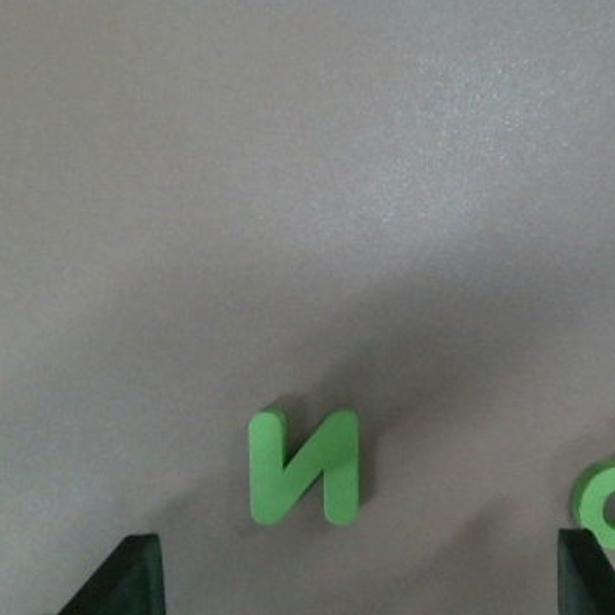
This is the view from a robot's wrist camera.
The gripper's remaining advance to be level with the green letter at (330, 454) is 0.02m.
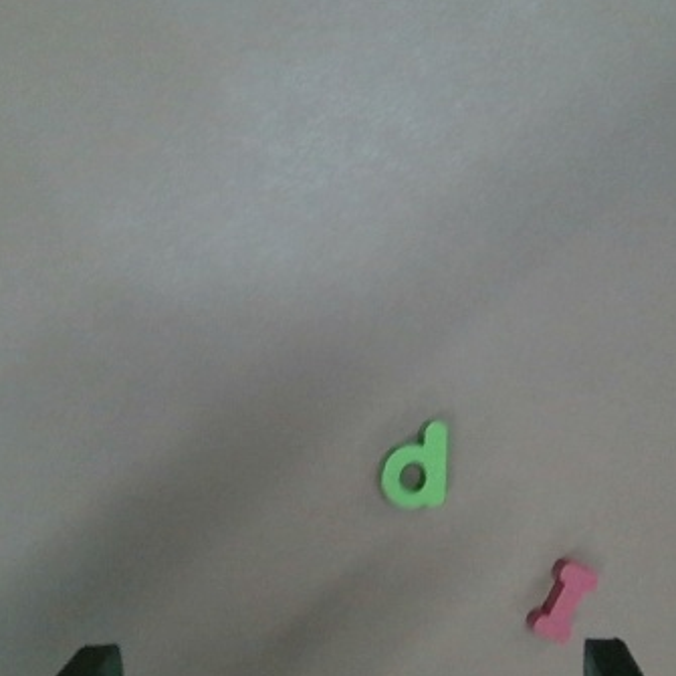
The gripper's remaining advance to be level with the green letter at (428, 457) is 0.13m.
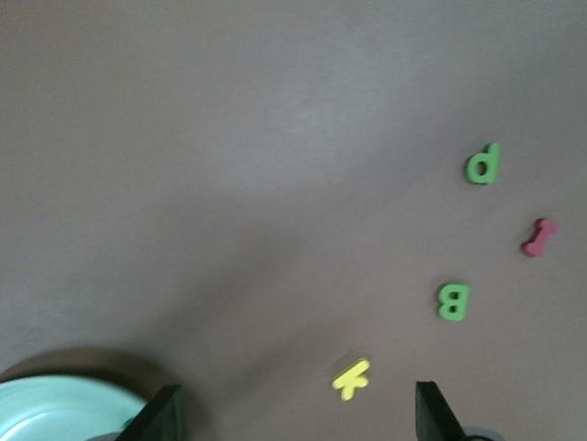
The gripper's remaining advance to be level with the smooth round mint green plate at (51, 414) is 0.13m.
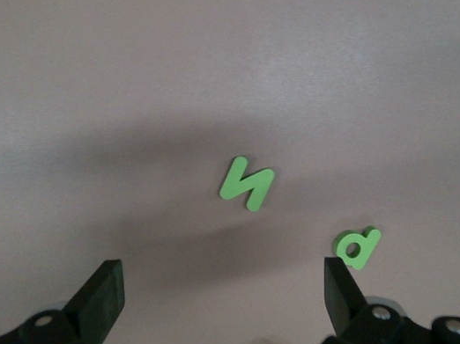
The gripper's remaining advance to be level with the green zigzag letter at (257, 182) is 0.07m.
